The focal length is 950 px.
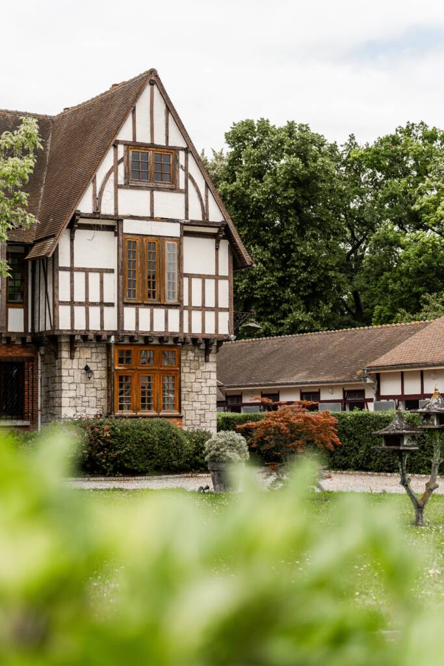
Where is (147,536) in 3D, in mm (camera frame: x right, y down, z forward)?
(-52, 142, 666)

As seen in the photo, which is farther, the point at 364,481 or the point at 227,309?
the point at 227,309

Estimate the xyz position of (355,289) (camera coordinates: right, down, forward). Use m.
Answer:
(6.65, -2.15, 47.41)

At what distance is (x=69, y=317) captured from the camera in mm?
25906

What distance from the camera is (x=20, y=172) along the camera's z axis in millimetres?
19422

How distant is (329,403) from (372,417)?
22.4 ft

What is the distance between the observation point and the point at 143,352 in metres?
27.2

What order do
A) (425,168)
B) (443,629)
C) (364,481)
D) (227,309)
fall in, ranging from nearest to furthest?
(443,629) → (364,481) → (227,309) → (425,168)

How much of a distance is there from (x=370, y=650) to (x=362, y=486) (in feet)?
70.8

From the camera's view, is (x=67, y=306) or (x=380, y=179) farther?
(x=380, y=179)

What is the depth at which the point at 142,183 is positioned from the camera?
88.2 ft

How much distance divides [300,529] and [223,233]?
27.6 m

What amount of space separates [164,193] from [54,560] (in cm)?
2695

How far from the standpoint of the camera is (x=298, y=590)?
2.31 feet

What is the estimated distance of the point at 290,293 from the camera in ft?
141

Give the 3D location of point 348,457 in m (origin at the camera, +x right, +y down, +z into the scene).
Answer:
(3.59, 3.53, 27.02)

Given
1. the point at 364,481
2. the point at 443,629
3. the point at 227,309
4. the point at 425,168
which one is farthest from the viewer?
the point at 425,168

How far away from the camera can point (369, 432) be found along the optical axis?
26234 millimetres

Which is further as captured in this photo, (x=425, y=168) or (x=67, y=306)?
(x=425, y=168)

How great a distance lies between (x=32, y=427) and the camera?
27641mm

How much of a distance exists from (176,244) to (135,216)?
1.44m

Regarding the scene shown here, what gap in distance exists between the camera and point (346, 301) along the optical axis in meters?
48.9

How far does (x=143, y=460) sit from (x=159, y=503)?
23.5m
